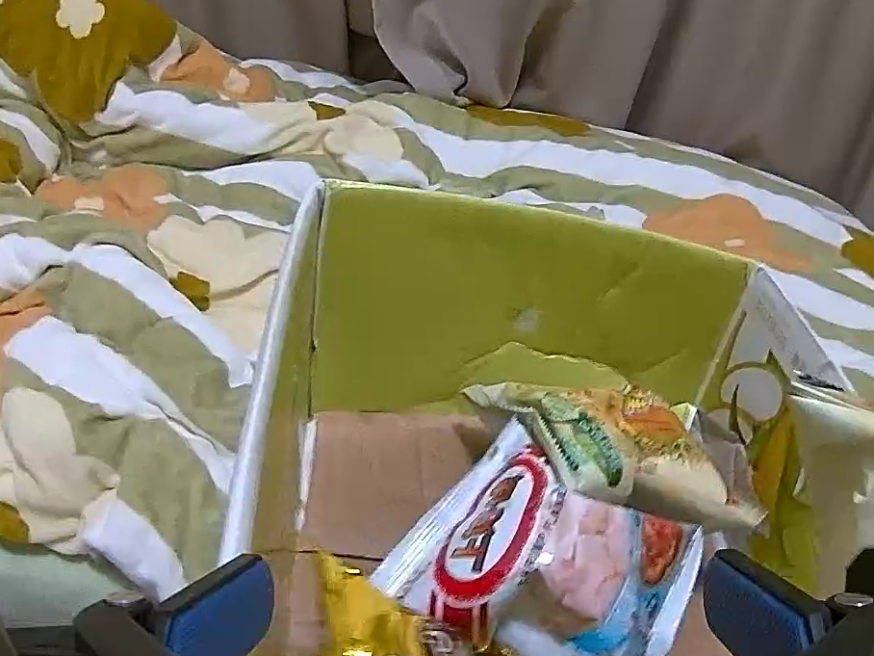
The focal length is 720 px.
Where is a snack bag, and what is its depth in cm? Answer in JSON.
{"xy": [580, 587], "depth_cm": 24.6}
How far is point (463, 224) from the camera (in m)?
0.343
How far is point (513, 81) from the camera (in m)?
1.279
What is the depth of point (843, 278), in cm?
107.6
